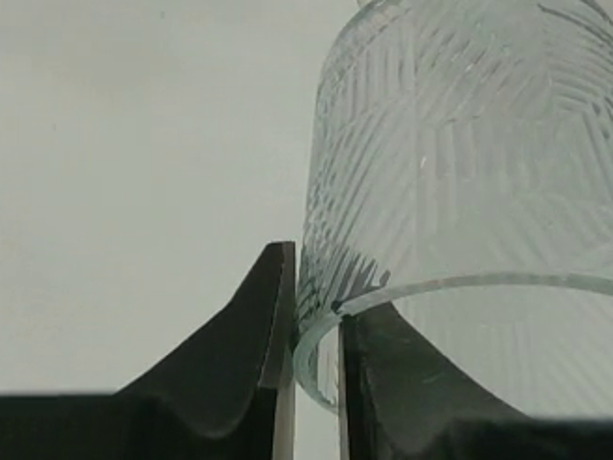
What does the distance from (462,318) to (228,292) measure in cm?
23.8

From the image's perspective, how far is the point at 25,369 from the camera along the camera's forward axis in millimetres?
430

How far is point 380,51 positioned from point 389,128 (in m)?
0.018

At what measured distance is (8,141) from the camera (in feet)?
1.475

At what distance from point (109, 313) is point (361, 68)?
1.005 ft

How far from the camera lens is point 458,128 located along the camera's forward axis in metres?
0.109

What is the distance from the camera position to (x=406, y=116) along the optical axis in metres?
0.116

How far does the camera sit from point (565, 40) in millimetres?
116

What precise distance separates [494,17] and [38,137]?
14.70 inches

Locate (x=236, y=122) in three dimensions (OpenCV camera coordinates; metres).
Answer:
(-0.036, -0.055, 0.371)

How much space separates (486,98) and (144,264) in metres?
0.308

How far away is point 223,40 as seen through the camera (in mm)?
378

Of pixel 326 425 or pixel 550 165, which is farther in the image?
pixel 326 425

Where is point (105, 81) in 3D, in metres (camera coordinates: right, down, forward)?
(-0.115, -0.085, 0.415)

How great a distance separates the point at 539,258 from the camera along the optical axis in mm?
95

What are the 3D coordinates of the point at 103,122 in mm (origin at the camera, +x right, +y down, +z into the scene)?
(-116, -61, 413)

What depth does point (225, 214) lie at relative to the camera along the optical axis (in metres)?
0.371

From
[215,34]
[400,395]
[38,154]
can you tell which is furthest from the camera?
[38,154]

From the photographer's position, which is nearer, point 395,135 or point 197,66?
point 395,135

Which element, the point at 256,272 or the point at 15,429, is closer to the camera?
the point at 15,429

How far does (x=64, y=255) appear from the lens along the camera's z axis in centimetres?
42.1

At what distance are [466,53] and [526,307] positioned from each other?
0.163ft

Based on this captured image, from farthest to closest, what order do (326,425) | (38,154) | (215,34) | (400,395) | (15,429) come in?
(38,154) → (215,34) → (326,425) → (400,395) → (15,429)
